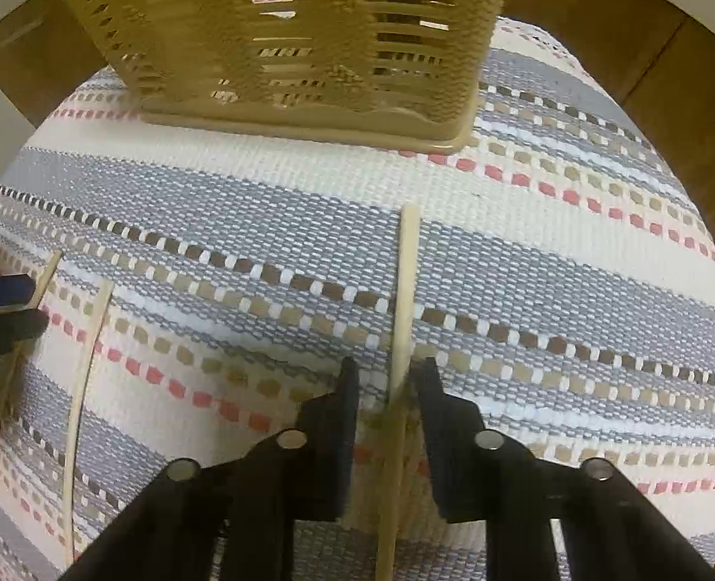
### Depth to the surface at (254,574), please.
Around 4.4 centimetres

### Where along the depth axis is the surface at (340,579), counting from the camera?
Around 10.9 centimetres

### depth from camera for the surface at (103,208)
Around 15.6 centimetres

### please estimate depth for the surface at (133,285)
Around 14.4 centimetres

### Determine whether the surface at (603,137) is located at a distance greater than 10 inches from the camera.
No

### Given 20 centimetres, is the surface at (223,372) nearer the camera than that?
Yes

